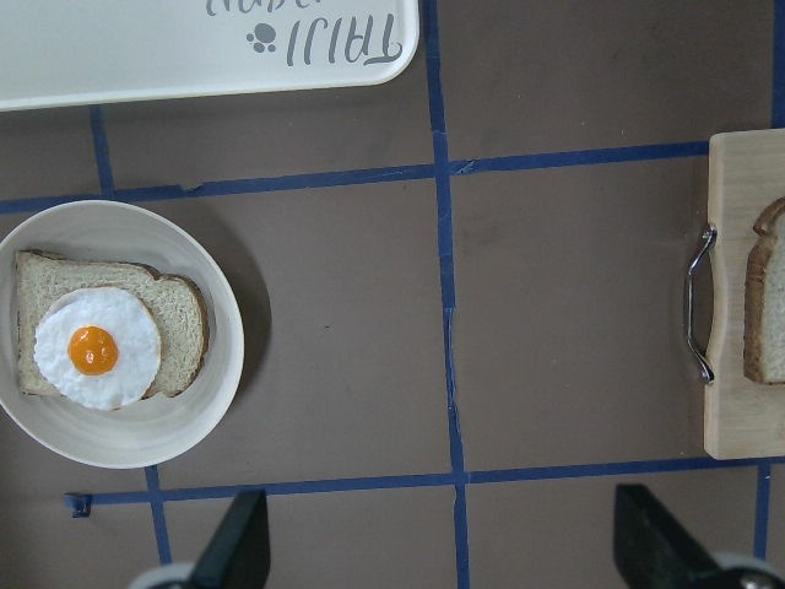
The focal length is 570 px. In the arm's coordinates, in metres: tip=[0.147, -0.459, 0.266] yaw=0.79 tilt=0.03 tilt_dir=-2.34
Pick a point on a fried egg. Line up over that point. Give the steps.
Fried egg: pixel (96, 350)
Where the gripper would land: (422, 331)
Error right in the image: about -0.233 m
Error up in the image: about -0.005 m
Image right, in the arm's axes = (cos(yaw), sin(yaw)) = (cos(0.79), sin(0.79)) = (0.704, 0.710)
Image up, in the arm's axes = (-sin(yaw), cos(yaw)) = (-0.710, 0.704)
Move = error right * image right + error up * image up = -0.233 * (0.704, 0.710) + (-0.005) * (-0.710, 0.704) = (-0.160, -0.169) m
Goal = tip + move = (0.147, -0.459) + (-0.160, -0.169) = (-0.013, -0.628) m
Length of the move = sqrt((-0.160)^2 + (-0.169)^2) = 0.233 m
Lined up already (within 0.02 m)? 0.233 >= 0.02, so no
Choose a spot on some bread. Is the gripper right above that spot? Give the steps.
Bread: pixel (173, 300)
Where the gripper would land: (422, 331)
Error right in the image: about -0.181 m
Error up in the image: about 0.029 m
Image right, in the arm's axes = (cos(yaw), sin(yaw)) = (cos(0.79), sin(0.79)) = (0.704, 0.710)
Image up, in the arm's axes = (-sin(yaw), cos(yaw)) = (-0.710, 0.704)
Move = error right * image right + error up * image up = -0.181 * (0.704, 0.710) + 0.029 * (-0.710, 0.704) = (-0.148, -0.108) m
Goal = tip + move = (0.147, -0.459) + (-0.148, -0.108) = (-0.001, -0.567) m
Length of the move = sqrt((-0.148)^2 + (-0.108)^2) = 0.183 m
Lined up (within 0.02 m)? 0.183 >= 0.02, so no
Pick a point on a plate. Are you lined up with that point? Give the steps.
Plate: pixel (149, 432)
Where the gripper would land: (422, 331)
Error right in the image: about -0.212 m
Error up in the image: about -0.075 m
Image right, in the arm's axes = (cos(yaw), sin(yaw)) = (cos(0.79), sin(0.79)) = (0.704, 0.710)
Image up, in the arm's axes = (-sin(yaw), cos(yaw)) = (-0.710, 0.704)
Move = error right * image right + error up * image up = -0.212 * (0.704, 0.710) + (-0.075) * (-0.710, 0.704) = (-0.096, -0.203) m
Goal = tip + move = (0.147, -0.459) + (-0.096, -0.203) = (0.051, -0.662) m
Length of the move = sqrt((-0.096)^2 + (-0.203)^2) = 0.225 m
Lined up (within 0.02 m)? 0.225 >= 0.02, so no
